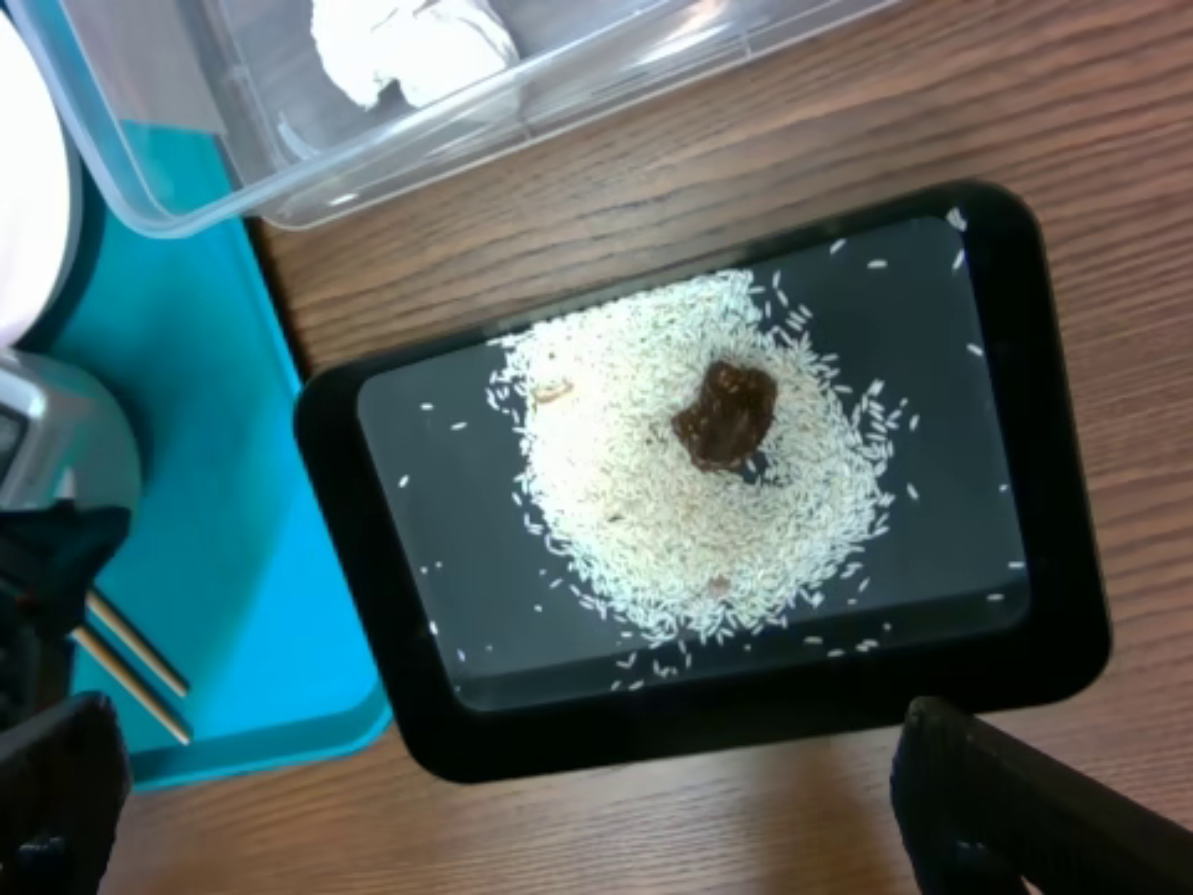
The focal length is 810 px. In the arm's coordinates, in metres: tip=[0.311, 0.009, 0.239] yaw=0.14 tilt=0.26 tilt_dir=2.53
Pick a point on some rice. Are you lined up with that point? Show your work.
Rice: at (764, 538)
Going straight down, the gripper lands at: (624, 385)
Offset right in the image ≈ 0.059 m
Offset up in the image ≈ -0.060 m
Image right, in the arm's axes = (cos(yaw), sin(yaw)) = (cos(0.14), sin(0.14)) = (0.990, 0.140)
Image up, in the arm's axes = (-sin(yaw), cos(yaw)) = (-0.140, 0.990)
Move = offset right × image right + offset up × image up = 0.059 × (0.990, 0.140) + (-0.060) × (-0.140, 0.990) = (0.067, -0.051) m
Target = tip + move = (0.311, 0.009) + (0.067, -0.051) = (0.378, -0.042) m
Length of the move = √(0.067² + (-0.051)²) = 0.084 m
Lined up (within 0.02 m)? 0.084 ≥ 0.02, so no
